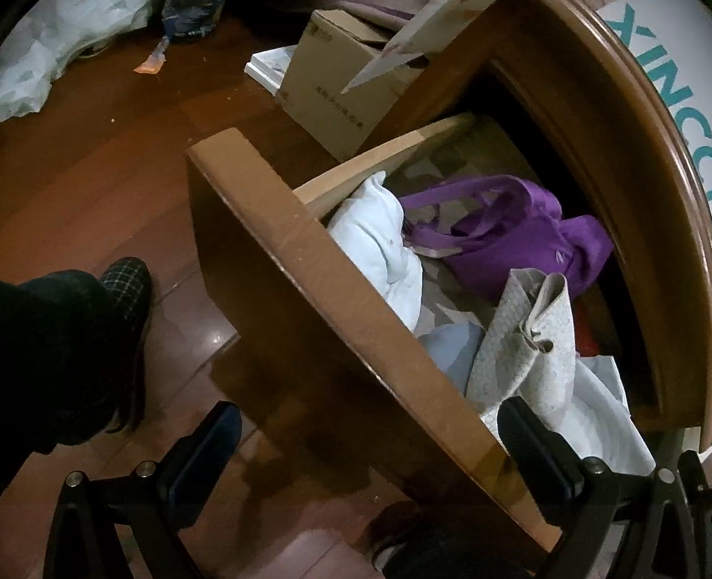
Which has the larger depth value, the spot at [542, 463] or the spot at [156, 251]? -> spot at [156, 251]
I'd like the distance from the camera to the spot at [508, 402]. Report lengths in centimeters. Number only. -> 9.5
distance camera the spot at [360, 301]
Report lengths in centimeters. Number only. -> 8.8
